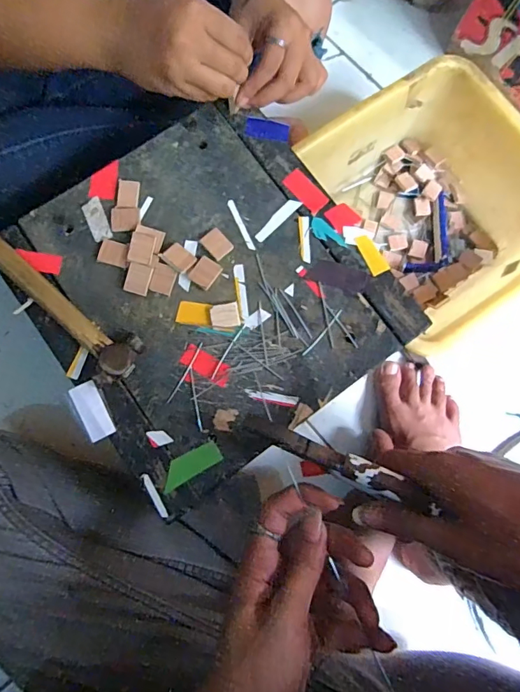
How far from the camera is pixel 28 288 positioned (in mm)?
363

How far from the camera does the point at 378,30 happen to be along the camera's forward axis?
2.146ft

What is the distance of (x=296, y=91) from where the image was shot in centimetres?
39.7

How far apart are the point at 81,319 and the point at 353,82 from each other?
1.714 feet

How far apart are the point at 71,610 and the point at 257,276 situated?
1.106ft

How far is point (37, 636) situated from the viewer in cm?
41.3

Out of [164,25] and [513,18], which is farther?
[513,18]

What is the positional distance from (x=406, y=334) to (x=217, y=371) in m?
0.16

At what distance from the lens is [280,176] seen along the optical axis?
0.41 m

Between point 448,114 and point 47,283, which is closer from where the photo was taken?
point 47,283

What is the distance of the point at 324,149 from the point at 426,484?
0.37 metres

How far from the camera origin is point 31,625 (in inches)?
16.29

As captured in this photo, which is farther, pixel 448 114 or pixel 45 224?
pixel 448 114

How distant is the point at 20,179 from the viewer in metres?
0.43

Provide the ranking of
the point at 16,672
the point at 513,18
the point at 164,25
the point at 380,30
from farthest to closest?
the point at 380,30 → the point at 513,18 → the point at 16,672 → the point at 164,25

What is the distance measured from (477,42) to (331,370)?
0.51 m

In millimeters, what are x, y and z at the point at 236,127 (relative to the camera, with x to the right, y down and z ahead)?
(-21, -199, 409)

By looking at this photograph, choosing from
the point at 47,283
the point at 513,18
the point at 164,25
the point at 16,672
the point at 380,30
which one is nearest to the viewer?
the point at 164,25

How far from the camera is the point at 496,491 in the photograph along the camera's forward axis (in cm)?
28.2

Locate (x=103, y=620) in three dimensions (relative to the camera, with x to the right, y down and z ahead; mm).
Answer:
(-140, 241, 428)

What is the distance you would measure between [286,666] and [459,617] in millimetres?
388

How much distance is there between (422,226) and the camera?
0.61 metres

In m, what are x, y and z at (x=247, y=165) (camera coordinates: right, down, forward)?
(-0.011, -0.163, 0.407)
